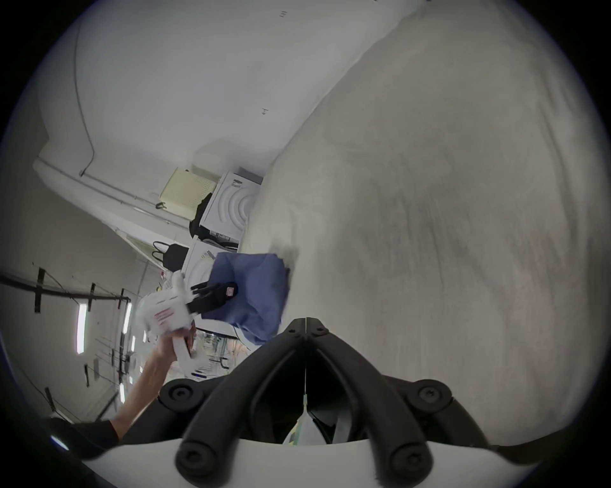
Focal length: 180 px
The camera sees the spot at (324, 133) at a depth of 48.2 cm.
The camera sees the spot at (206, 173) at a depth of 161.0 cm.
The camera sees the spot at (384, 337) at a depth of 14.7 cm.
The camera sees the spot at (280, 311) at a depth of 34.5 cm.
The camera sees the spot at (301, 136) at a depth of 77.7 cm.
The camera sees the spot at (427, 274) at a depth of 13.2 cm.
